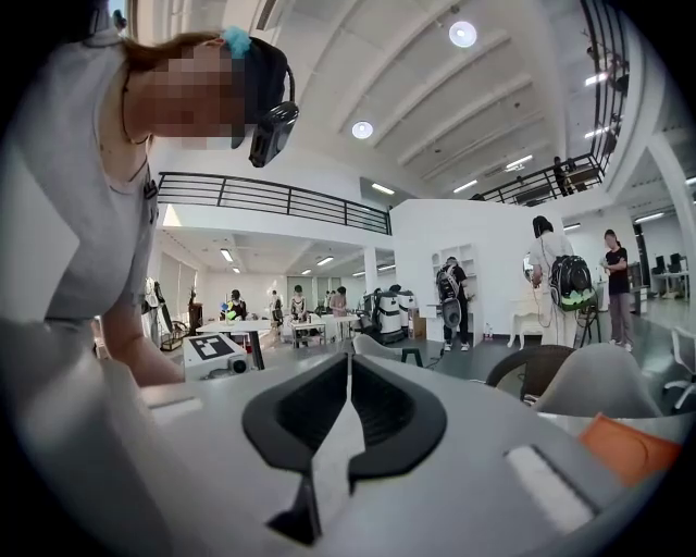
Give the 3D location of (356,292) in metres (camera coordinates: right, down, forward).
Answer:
(0.196, 0.866, 8.130)

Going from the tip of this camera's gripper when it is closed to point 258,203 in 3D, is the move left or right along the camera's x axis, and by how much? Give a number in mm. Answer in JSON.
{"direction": "left", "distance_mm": 1974}

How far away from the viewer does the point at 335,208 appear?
4.077m

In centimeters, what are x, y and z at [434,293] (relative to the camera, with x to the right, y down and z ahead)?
(177.1, 39.9, 332.2)

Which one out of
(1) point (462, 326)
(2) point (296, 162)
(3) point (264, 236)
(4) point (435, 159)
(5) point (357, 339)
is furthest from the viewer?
(4) point (435, 159)

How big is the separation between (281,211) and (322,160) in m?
2.152

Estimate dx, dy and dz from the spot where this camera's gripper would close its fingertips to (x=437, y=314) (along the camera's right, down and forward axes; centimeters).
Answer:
(149.4, 64.8, 253.3)

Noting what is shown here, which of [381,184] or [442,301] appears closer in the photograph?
[442,301]

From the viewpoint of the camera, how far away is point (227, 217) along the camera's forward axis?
259.4 cm

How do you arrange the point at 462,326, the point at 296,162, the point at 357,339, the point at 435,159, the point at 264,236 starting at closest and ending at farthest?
the point at 357,339, the point at 462,326, the point at 264,236, the point at 296,162, the point at 435,159

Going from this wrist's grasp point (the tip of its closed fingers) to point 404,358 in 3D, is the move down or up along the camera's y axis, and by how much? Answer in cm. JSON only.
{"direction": "down", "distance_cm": 51.6}

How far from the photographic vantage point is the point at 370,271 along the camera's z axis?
414.3 cm

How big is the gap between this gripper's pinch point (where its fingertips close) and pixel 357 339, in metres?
0.821

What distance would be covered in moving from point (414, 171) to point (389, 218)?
309.8 centimetres

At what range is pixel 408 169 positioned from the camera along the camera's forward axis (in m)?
5.809

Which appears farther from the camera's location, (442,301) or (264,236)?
(264,236)

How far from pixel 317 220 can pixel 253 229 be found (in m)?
1.345

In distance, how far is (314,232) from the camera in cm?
347.5

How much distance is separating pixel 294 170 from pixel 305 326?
3771mm

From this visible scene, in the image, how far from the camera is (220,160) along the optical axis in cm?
269.6

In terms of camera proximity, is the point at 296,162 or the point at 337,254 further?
the point at 337,254

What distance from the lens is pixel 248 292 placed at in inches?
243.10

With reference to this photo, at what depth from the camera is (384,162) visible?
5235mm

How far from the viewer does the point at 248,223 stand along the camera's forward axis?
2.786 meters

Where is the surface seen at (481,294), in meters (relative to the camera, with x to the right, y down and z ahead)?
(2.347, 0.357, 2.543)

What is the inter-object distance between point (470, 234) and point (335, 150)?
4423 mm

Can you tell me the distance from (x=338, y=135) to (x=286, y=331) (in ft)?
20.357
